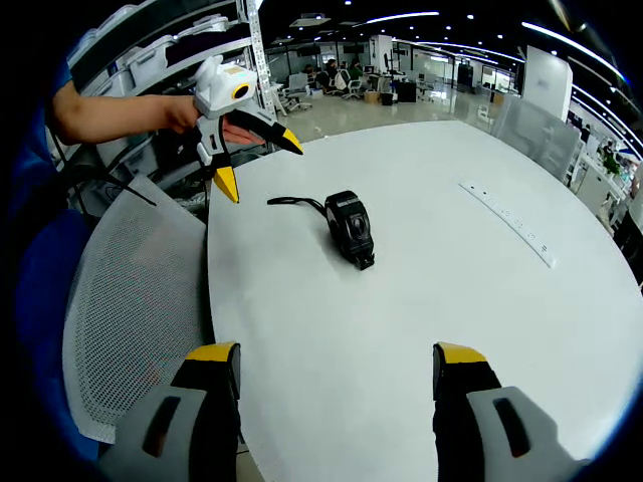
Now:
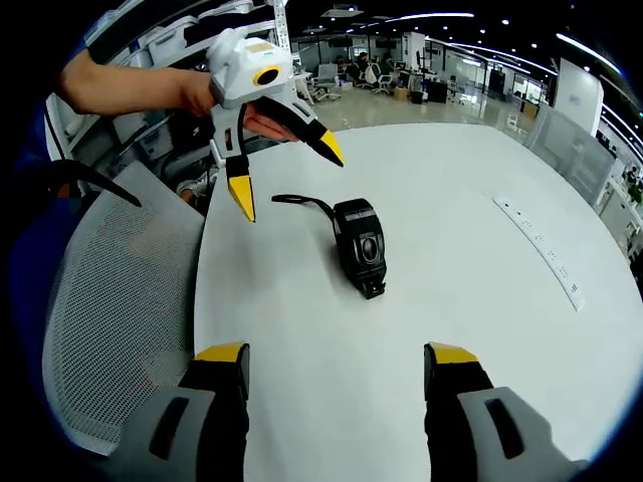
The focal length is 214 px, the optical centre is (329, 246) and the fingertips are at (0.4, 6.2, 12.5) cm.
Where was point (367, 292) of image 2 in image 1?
[360, 264]
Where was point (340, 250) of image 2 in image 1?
[333, 235]
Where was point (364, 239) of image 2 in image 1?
[353, 219]
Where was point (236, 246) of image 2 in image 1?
[239, 244]
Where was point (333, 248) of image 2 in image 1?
[327, 235]
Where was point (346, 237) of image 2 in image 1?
[339, 221]
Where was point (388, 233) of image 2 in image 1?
[371, 219]
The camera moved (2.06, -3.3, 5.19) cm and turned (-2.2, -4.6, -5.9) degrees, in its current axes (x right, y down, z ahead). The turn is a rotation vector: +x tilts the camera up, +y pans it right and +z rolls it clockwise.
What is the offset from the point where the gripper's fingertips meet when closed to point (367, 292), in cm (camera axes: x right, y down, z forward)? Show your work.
Same point in image 1: (360, 264)
Lens distortion: small
Without the rotation = (360, 264) rotated by (2.2, 4.6, 5.9) degrees = (376, 260)
Disparity in y = 260 − 292 = -32 px
Pixels from centre = 260 − 246 = 14 px
Depth = (focal length × move down − pixels from centre × move ahead) ÷ disparity = (214 × (-3.3) − 14 × 5.19) ÷ (-32) = (-706.2 − 72.66) ÷ (-32) = -778.86 ÷ (-32) = 24.3 cm
Right of the camera ≈ 4.4 cm
Down from the camera ≈ 5.4 cm
From the fingertips = (right, down, depth) − fingertips = (4.4, 5.4, 24.3) − (0.4, 6.2, 12.5) = (4.0, -0.8, 11.8) cm
Would closing now pinch that exact spot? no
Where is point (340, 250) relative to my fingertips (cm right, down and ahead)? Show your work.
Same point in image 1: (333, 235)
Lens distortion: small
Without the rotation = (333, 235) rotated by (2.2, 4.6, 5.9) degrees = (352, 228)
Disparity in y = 228 − 250 = -22 px
Pixels from centre = 228 − 246 = -18 px
Depth = (focal length × move down − pixels from centre × move ahead) ÷ disparity = (214 × (-3.3) − (-18) × 5.19) ÷ (-22) = (-706.2 − (-93.42)) ÷ (-22) = -612.78 ÷ (-22) = 27.9 cm
Right of the camera = (x − centre x) × depth ÷ focal length = (340 − 329) × 27.9 ÷ 214 = 1.4 cm
Down from the camera = (y − centre y) × depth ÷ focal length = (250 − 246) × 27.9 ÷ 214 = 0.5 cm
From the fingertips = (right, down, depth) − fingertips = (1.4, 0.5, 27.9) − (0.4, 6.2, 12.5) = (1.0, -5.7, 15.4) cm
Would closing now pinch that exact spot? no
